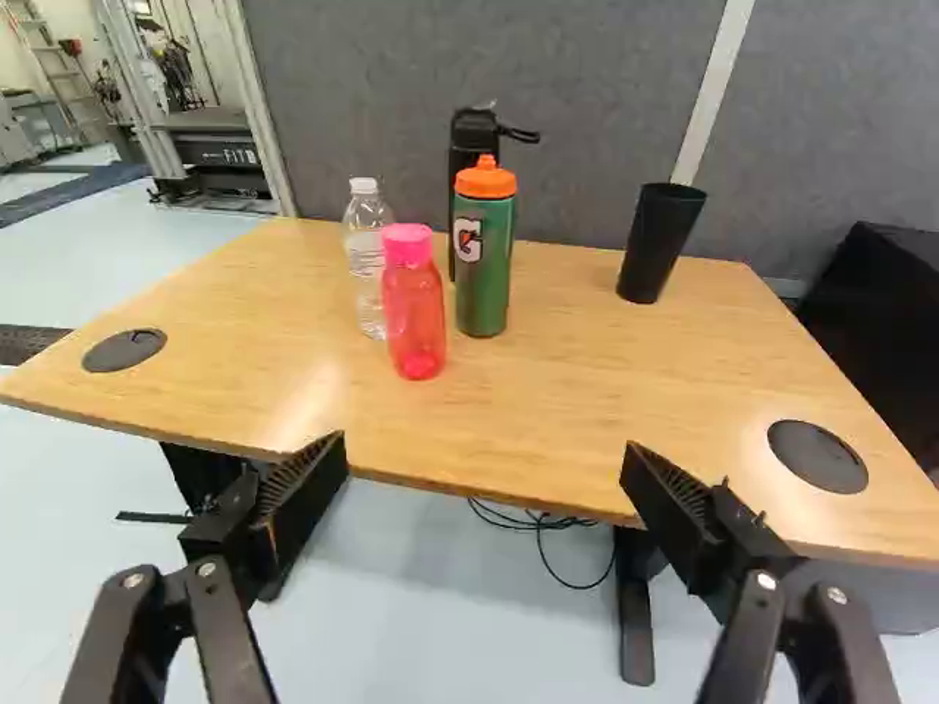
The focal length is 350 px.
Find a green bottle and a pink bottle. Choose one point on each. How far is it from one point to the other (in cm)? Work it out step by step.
Green bottle: at (484, 189), depth ≈ 37.0 cm
Pink bottle: at (413, 292), depth ≈ 35.0 cm
Gap across the image ≈ 13.4 cm
Depth gap = 37.0 - 35.0 = 2.0 cm
Straight-line distance = √(gap across the image² + depth gap²) = √(13.4² + 2.0²) = 13.5 cm
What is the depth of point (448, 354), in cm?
46.2
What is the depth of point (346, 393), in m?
0.404
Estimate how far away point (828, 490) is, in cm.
32.4
